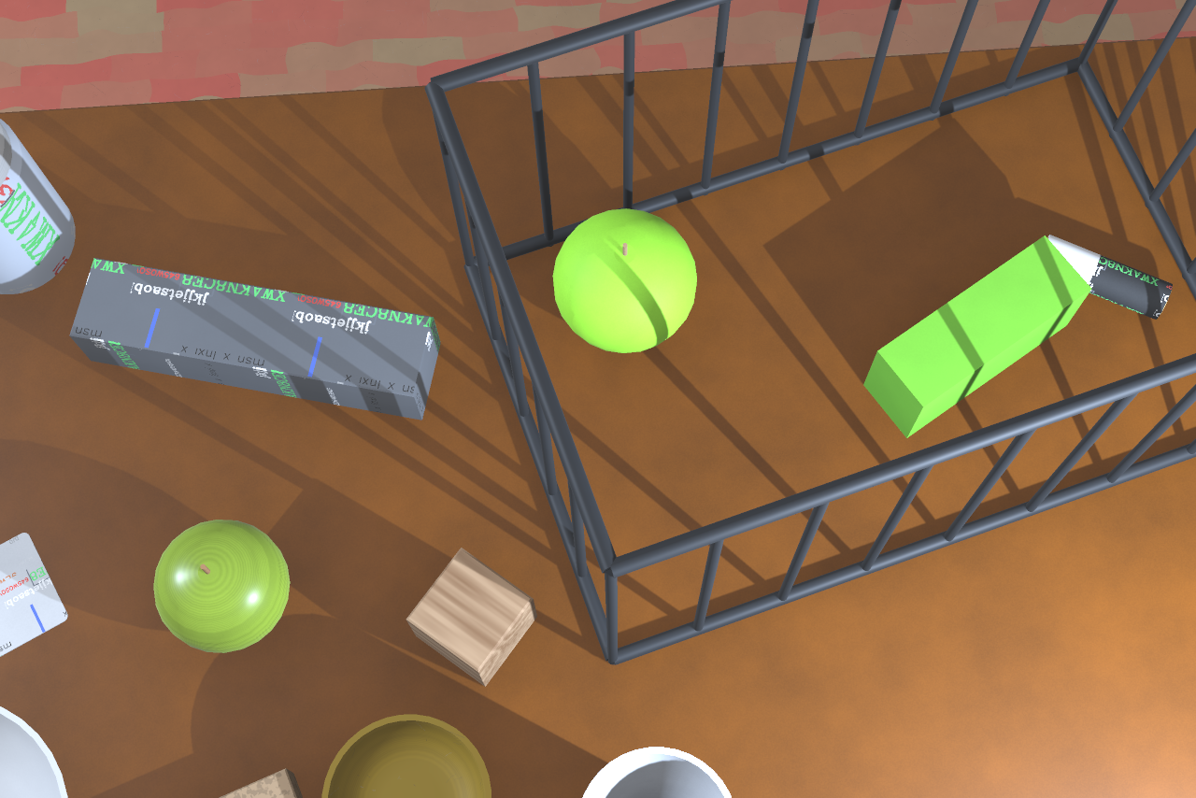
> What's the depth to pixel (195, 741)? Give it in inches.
Depth: 32.6 inches.
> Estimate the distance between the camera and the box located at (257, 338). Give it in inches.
It's about 33.7 inches away.
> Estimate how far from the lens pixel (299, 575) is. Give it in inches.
Its depth is about 33.7 inches.
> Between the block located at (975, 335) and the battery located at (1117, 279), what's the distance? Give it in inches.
About 3.9 inches, straight-line.
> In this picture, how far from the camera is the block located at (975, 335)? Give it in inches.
Roughly 33.1 inches.
